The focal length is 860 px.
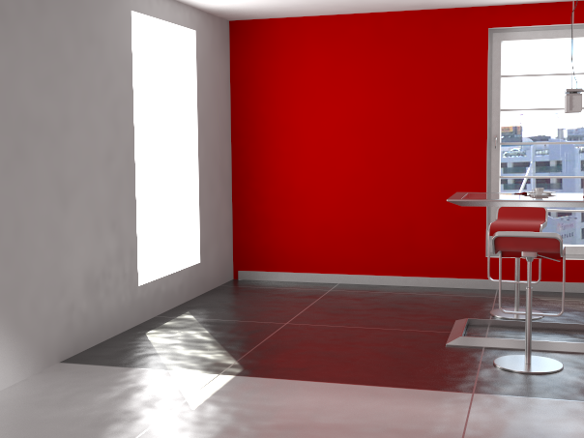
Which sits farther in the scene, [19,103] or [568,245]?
[568,245]

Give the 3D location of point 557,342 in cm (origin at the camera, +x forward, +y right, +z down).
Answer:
(578, 177, 82)

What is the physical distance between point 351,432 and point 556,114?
15.5 ft

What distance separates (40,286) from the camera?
17.3ft

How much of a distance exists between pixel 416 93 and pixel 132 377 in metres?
4.22

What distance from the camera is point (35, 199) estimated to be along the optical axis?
205 inches

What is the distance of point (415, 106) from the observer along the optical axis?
8.10 m

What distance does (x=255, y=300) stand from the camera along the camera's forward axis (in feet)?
24.9

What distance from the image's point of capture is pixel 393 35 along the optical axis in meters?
8.10

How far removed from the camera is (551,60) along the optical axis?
7.87 meters

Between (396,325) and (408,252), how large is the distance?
1.80 meters

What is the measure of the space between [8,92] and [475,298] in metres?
4.48

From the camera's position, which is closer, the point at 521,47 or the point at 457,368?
the point at 457,368

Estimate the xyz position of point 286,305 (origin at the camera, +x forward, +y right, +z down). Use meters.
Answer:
(7.37, -0.05, 0.74)

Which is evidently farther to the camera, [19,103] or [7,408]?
[19,103]

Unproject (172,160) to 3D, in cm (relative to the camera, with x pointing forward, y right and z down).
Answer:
(784, -110, -53)

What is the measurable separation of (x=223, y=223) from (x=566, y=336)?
3574mm

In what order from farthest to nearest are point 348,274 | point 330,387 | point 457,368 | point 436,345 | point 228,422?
point 348,274 > point 436,345 > point 457,368 > point 330,387 > point 228,422

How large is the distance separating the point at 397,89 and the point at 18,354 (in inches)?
178

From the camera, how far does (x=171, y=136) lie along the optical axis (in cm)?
782

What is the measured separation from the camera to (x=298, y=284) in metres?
8.39

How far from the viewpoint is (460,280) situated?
26.7 ft

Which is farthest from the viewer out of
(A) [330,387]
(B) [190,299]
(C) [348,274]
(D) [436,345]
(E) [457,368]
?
(C) [348,274]
